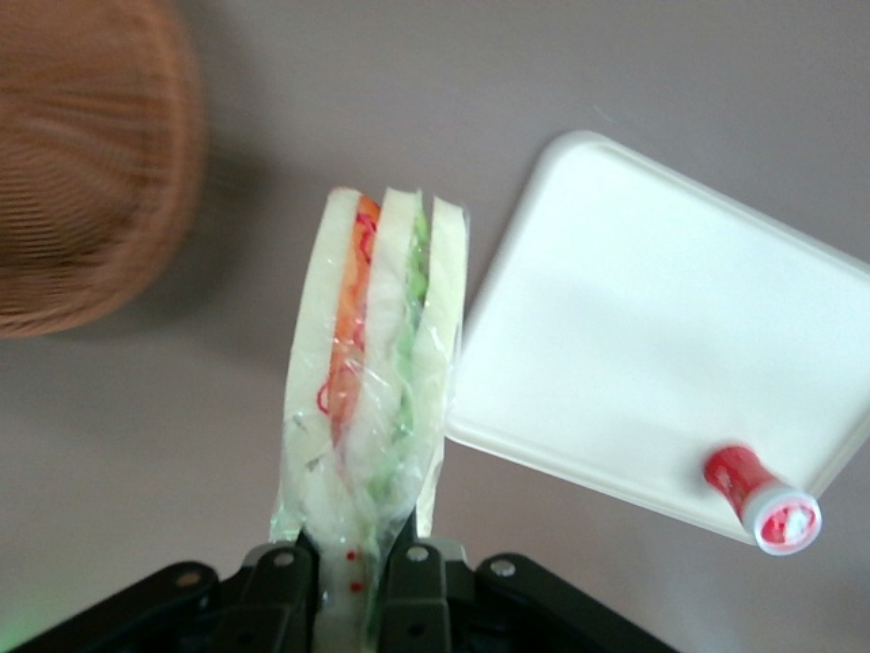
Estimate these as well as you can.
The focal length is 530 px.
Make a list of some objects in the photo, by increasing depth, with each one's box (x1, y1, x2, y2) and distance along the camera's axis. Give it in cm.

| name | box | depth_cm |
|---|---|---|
| brown wicker basket | [0, 0, 204, 337] | 35.5 |
| red bottle | [704, 445, 822, 555] | 41.5 |
| white tray | [449, 132, 870, 541] | 43.3 |

